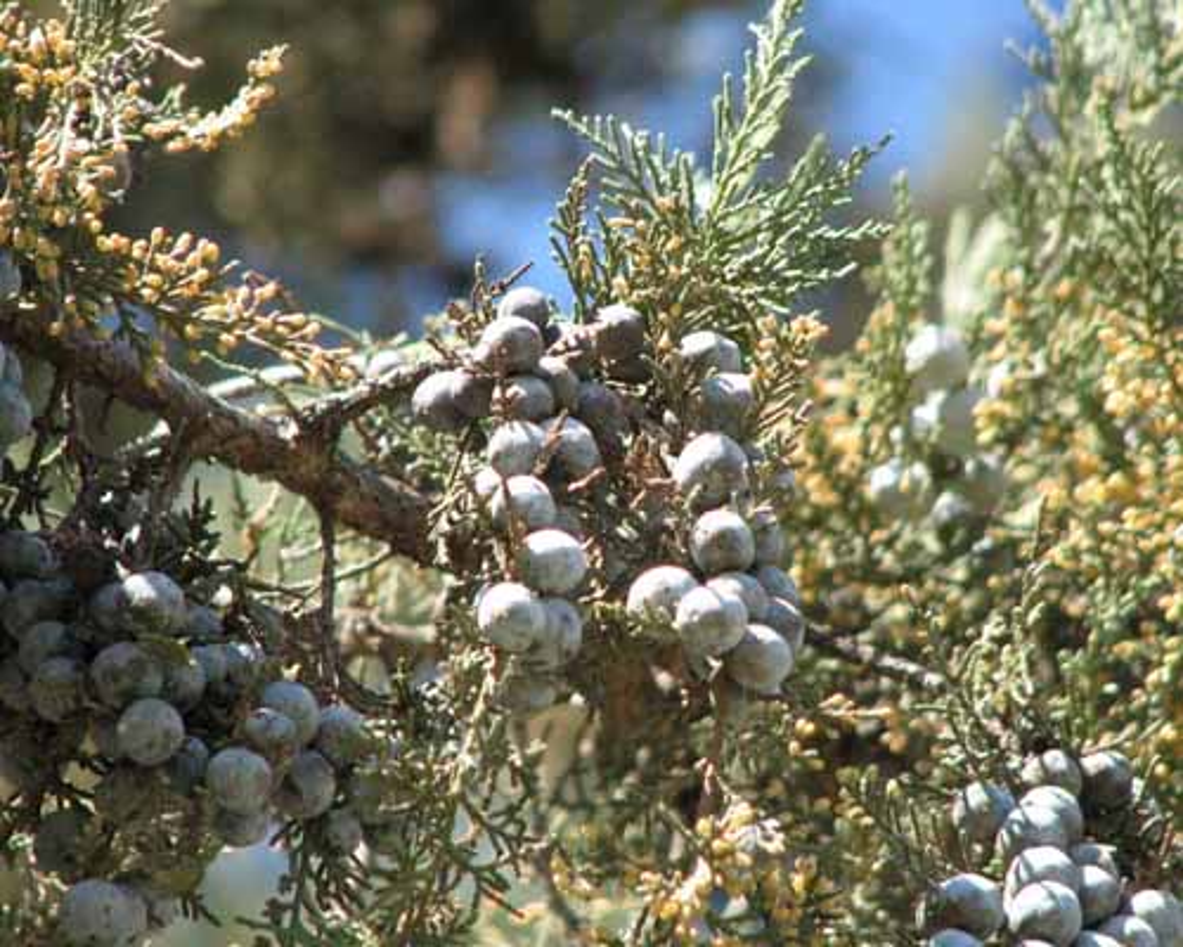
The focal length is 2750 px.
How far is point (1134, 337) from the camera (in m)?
0.34
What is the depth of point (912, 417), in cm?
38.9
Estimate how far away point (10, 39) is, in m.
0.30
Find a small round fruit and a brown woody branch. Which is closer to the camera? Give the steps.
Small round fruit: at (1030, 829), depth: about 30.0 cm
Brown woody branch: at (874, 659), depth: about 35.0 cm
Comparison: 30.0 < 35.0
Closer: small round fruit
